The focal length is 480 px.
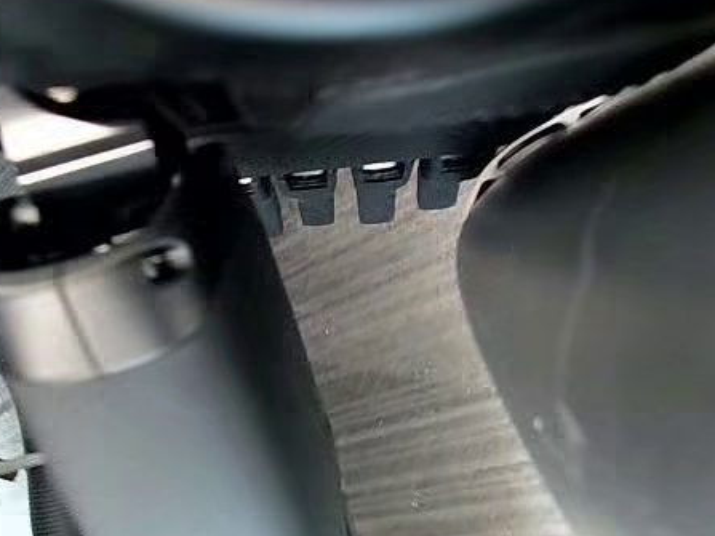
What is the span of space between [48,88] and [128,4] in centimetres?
1.3

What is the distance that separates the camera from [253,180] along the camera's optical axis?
0.102 meters

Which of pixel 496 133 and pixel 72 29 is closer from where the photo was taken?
pixel 72 29

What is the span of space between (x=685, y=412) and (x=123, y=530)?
0.117m

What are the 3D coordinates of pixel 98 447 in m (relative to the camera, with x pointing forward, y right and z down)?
(0.049, -0.028, 0.019)

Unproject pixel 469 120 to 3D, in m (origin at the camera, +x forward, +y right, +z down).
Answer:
(0.067, 0.015, -0.020)

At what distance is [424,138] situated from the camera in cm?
7.2

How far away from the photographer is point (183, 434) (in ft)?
0.166

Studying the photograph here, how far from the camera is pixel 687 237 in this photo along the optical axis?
4.39 inches

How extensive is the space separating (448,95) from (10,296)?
0.052m

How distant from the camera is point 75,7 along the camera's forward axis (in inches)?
1.74

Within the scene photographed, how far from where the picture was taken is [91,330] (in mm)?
44

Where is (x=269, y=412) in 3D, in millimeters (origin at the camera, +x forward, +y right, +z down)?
(60, -11, 18)

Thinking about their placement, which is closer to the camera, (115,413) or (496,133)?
(115,413)

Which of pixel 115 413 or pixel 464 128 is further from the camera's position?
pixel 464 128

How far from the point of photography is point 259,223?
0.228 feet

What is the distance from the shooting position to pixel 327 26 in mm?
48

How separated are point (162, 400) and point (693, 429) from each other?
0.381 feet

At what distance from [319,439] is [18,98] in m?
0.058

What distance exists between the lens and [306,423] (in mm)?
69

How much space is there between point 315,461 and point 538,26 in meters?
0.061
